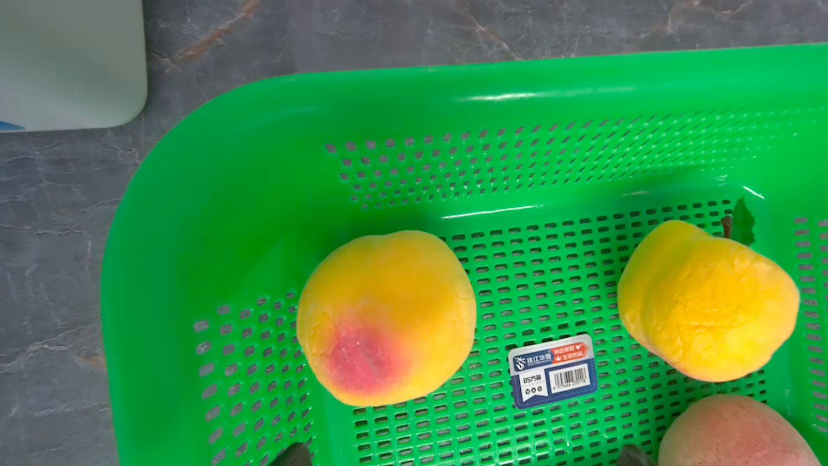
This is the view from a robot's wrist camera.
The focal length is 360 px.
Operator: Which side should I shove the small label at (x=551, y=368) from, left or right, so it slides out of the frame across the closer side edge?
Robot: left
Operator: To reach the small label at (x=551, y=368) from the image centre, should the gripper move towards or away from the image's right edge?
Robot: towards
